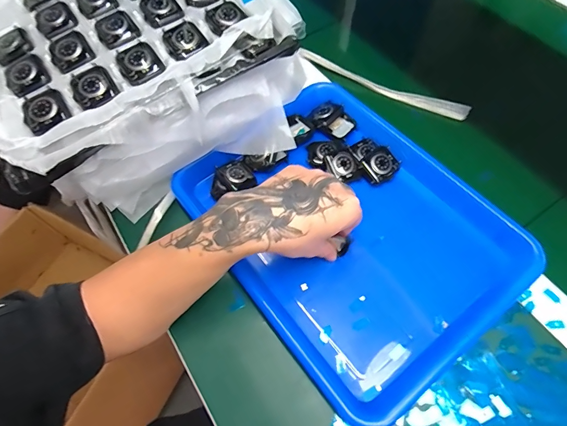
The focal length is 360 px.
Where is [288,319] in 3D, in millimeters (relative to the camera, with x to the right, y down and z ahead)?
(5, 103, 352)

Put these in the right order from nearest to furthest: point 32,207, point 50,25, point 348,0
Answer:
point 50,25 → point 348,0 → point 32,207

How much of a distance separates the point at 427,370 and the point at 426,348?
2.6 cm

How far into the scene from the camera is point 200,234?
288 mm

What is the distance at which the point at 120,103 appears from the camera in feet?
1.066

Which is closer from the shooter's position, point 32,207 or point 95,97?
point 95,97

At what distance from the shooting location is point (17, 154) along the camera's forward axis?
0.323 m

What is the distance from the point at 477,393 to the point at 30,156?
0.449m

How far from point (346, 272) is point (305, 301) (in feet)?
0.173

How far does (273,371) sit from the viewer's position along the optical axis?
1.119 ft

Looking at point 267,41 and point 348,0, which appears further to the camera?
point 348,0

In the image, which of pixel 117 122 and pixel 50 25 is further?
pixel 50 25

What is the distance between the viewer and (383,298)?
1.181 feet

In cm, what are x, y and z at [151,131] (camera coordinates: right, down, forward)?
(-12.9, -8.0, 35.4)

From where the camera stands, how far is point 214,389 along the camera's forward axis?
33.8 cm

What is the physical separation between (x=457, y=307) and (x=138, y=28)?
0.425 metres

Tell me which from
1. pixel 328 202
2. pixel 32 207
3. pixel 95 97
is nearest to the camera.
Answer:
pixel 328 202

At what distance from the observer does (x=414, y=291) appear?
0.362 meters

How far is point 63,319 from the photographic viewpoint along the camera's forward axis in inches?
12.27

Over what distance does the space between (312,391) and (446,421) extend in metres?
0.117

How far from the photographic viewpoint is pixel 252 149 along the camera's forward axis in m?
0.419

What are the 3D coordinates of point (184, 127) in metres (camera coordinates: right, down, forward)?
(-0.101, -0.087, 0.366)

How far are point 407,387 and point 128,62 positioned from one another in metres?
0.390
